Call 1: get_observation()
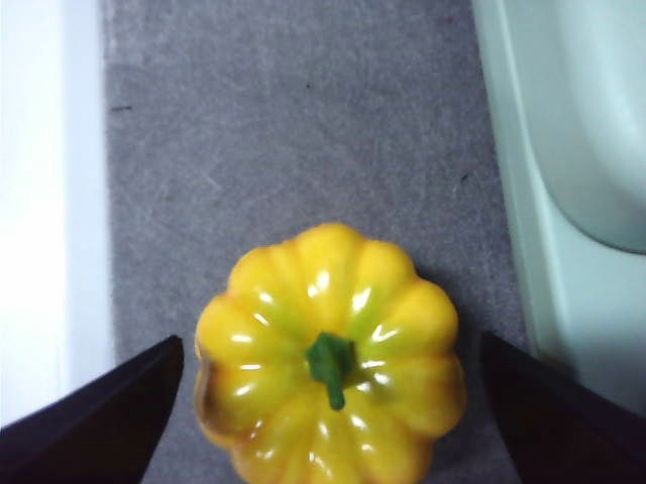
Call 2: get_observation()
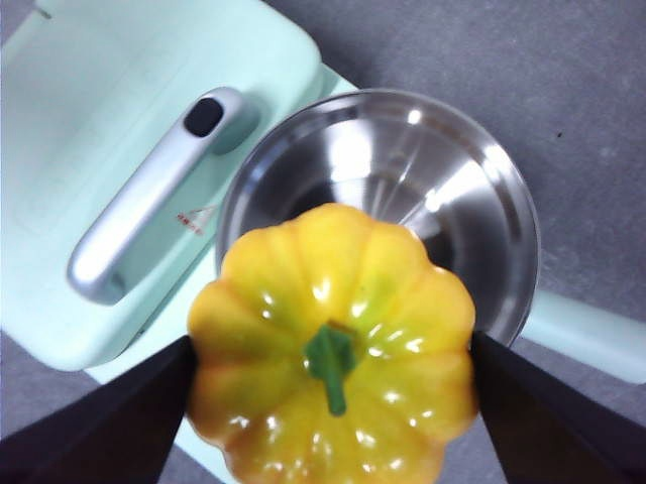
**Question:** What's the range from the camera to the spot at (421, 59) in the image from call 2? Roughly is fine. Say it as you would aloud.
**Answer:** Fifteen inches.

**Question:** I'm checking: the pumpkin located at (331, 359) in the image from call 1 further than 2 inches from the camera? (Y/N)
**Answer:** Y.

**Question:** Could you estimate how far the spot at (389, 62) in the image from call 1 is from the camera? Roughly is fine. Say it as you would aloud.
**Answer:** Seven inches.

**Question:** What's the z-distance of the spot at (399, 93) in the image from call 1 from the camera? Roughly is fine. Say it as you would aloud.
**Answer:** Seven inches.

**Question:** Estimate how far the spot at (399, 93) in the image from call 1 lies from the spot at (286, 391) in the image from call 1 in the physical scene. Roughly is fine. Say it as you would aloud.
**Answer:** Five inches.

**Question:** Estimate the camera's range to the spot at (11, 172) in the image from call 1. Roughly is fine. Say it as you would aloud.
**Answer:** Seven inches.

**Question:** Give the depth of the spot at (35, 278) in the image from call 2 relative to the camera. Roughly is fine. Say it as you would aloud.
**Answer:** Eleven inches.

